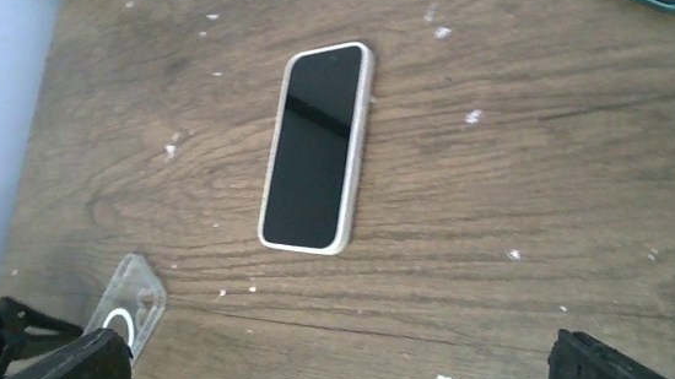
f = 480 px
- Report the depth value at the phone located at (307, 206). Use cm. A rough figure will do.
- 33 cm
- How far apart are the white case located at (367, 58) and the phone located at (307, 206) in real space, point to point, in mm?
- 111 mm
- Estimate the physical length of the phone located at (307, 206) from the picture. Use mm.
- 151 mm
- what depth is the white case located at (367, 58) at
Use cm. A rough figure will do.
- 33 cm
